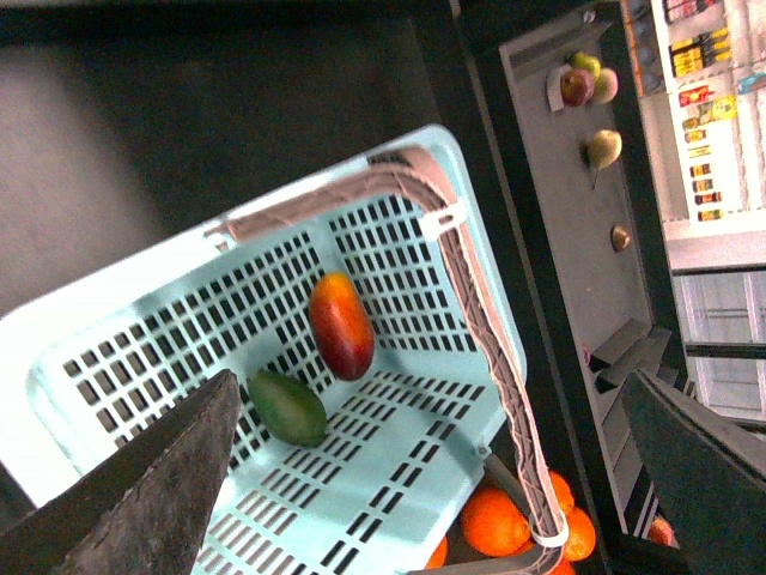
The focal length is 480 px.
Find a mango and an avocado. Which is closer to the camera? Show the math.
Mango: at (340, 325), depth: about 50.2 cm
Avocado: at (287, 407), depth: about 45.1 cm
Comparison: 45.1 < 50.2
Closer: avocado
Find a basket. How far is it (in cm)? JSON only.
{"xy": [394, 478], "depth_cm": 42.1}
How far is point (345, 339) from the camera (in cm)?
50.5
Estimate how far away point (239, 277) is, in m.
0.48
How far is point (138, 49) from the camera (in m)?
0.42
